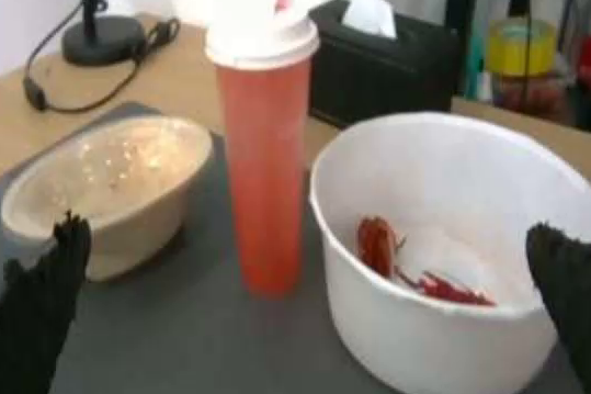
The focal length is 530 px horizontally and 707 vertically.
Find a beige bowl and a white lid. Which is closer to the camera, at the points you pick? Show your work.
Beige bowl: pixel (106, 186), depth ≈ 57.8 cm
White lid: pixel (260, 43), depth ≈ 40.3 cm
Comparison: 40.3 < 57.8
Closer to the camera: white lid
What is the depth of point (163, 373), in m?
0.446
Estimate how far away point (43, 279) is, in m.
0.100
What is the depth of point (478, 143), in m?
0.524
